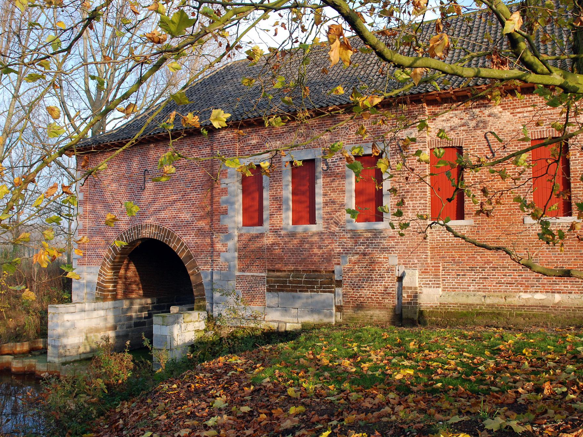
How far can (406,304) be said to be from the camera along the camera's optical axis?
10265mm

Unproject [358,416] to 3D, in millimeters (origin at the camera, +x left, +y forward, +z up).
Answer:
(-699, 4821, -2055)

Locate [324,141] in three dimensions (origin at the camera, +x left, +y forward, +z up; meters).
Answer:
(-0.80, 11.26, 1.86)

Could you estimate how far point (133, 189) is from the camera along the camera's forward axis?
14.7 metres

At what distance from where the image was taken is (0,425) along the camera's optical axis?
10026mm

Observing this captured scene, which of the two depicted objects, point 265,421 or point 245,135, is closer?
point 265,421

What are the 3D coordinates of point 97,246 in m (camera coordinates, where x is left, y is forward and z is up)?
(6.30, 15.34, -0.90)

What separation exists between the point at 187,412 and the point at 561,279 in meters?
7.57

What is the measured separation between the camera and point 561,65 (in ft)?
30.1

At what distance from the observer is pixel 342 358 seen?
23.6ft

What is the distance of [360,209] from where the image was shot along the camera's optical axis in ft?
34.5

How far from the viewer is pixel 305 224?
38.8 ft

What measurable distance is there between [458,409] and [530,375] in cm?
140

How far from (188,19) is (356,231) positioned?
8720mm

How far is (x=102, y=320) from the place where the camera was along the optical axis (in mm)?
15001

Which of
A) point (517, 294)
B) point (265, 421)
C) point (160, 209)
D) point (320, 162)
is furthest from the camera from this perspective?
point (160, 209)

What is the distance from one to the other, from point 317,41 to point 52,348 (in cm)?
1293

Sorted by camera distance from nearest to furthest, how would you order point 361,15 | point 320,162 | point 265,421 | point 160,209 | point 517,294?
point 361,15 < point 265,421 < point 517,294 < point 320,162 < point 160,209

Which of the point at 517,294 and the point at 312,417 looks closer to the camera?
the point at 312,417

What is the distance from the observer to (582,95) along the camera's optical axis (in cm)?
349

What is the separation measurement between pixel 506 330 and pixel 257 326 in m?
5.80

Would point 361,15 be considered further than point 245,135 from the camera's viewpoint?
No

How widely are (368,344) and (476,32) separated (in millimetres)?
8733
